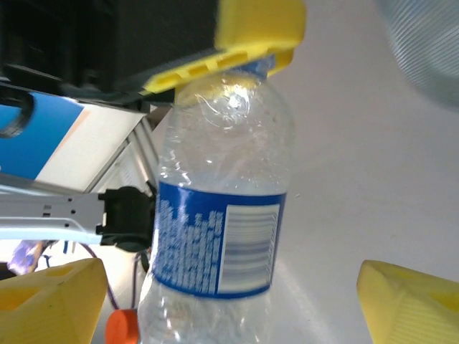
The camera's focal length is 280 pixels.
Q: To line the hand up with the bottle at x=225, y=164, how far left or right, and how far up or down?
A: 0.3 cm left; 2.9 cm up
Q: Relative to my fingertips, how far to the side is the pale-blue label?
A: 0.6 cm left
Q: What's the distance from my viewpoint to the pale-blue label?
A: About 10.1 cm
Q: Quick check: fingertips to the bottle at x=225, y=164, along the approach axis, how far?
A: About 2.4 cm
